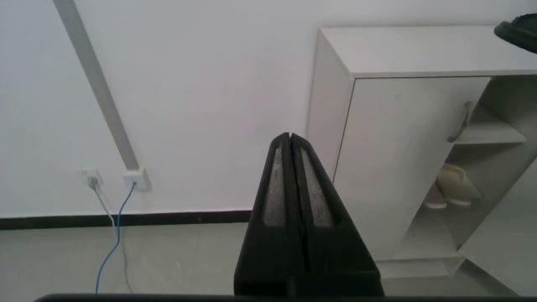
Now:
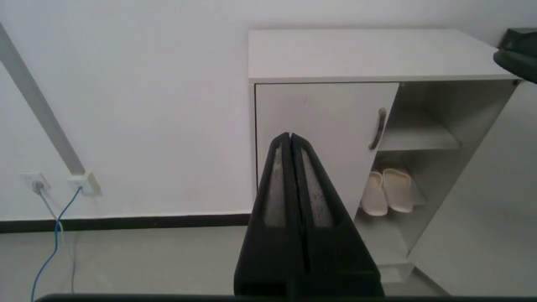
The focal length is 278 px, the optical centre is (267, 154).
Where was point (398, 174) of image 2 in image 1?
[452, 168]
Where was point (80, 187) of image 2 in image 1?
[135, 182]
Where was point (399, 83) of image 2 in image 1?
[490, 77]
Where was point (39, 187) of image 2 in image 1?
[94, 182]
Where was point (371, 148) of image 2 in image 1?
[450, 141]
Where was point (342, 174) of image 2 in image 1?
[416, 166]
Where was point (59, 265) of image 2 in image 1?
[111, 259]
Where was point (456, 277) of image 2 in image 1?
[514, 269]
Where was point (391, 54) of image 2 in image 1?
[471, 49]
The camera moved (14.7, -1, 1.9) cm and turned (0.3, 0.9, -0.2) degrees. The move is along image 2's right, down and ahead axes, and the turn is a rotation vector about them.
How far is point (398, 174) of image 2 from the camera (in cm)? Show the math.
Same point in image 1: (452, 168)
Lens distortion: small
With the camera's turn undone = (452, 168) rotated by (-0.3, -0.9, 0.2) degrees = (446, 170)
Shift in x = 446 − 398 = 48 px
Pixels from centre = 446 − 267 = 179 px
Depth = (focal length × move right − pixels from centre × move ahead) ÷ shift = (278 × 14.7 − 179 × 1.9) ÷ 48 = (4086.6 − 340.1) ÷ 48 = 3746.5 ÷ 48 = 78.1 cm
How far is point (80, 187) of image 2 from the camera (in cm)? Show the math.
Same point in image 1: (135, 182)
Lens distortion: small
With the camera's turn undone = (135, 182) rotated by (-0.3, -0.9, 0.2) degrees = (129, 183)
Shift in x = 129 − 80 = 49 px
Pixels from centre = 129 − 267 = -138 px
Depth = (focal length × move right − pixels from centre × move ahead) ÷ shift = (278 × 14.7 − (-138) × 1.9) ÷ 49 = (4086.6 − (-262.2)) ÷ 49 = 4348.8 ÷ 49 = 88.8 cm
